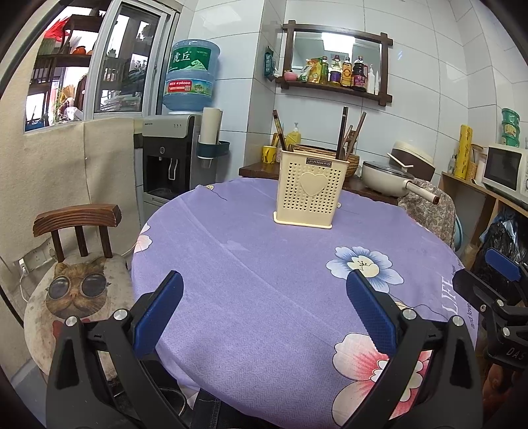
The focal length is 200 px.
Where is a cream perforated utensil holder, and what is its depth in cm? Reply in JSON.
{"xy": [310, 179], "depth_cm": 39.4}
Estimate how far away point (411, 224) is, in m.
0.483
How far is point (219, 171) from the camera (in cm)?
110.2
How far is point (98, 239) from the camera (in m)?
0.727
